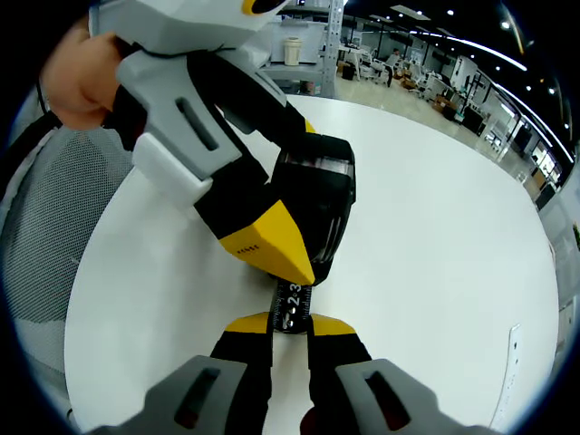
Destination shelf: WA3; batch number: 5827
Given the black case at (318, 204) and the spot at pixel (413, 227), return the one farther from the camera. Answer in JSON.
Answer:
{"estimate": "spot at pixel (413, 227)"}
Let me know the depth of the spot at pixel (388, 311). Give it in centimetres. Answer in JSON.
Answer:
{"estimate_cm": 12.8}
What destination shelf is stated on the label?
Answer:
The stated destination shelf is WA3.
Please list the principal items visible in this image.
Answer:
Grippers, tape measure, white table, mesh chair, white strip
Can you tell me which is farther away, the spot at pixel (386, 313) or the spot at pixel (306, 385)? Answer in JSON.
Answer:
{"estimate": "spot at pixel (386, 313)"}
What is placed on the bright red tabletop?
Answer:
The tabletop is white, not red; a white strip lies on it.
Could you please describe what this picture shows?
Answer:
Two grippers with black and yellow tips handle a tape measure over a white table, with a large, brightly lit indoor workspace in the background.
